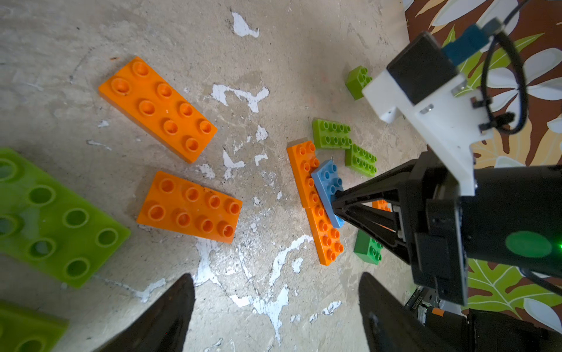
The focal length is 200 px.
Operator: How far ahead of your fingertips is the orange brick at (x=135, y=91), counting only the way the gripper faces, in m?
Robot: 0.067
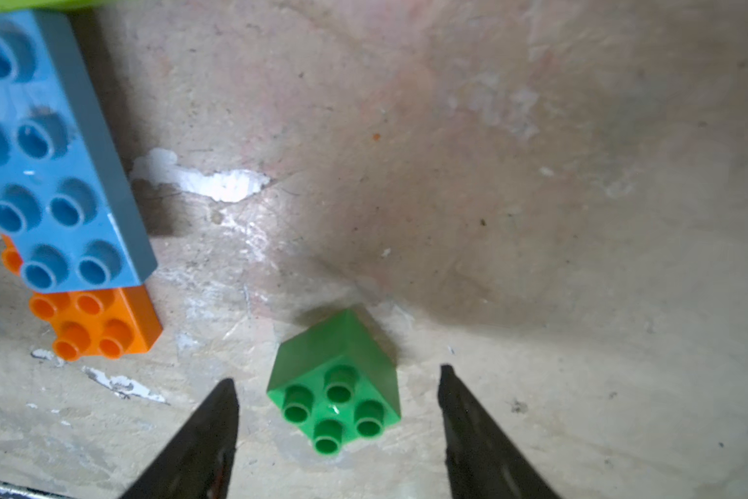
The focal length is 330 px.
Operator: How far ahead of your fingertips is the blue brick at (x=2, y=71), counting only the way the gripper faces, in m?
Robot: 0.013
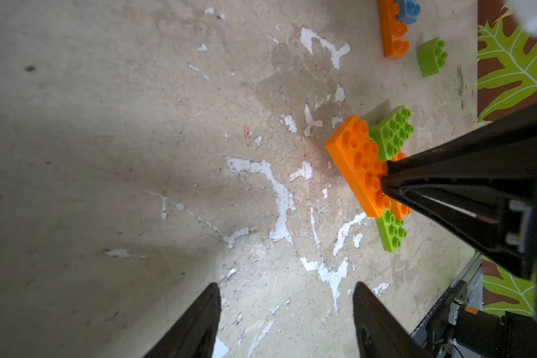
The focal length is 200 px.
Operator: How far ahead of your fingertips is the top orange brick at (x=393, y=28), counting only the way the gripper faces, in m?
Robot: 0.194
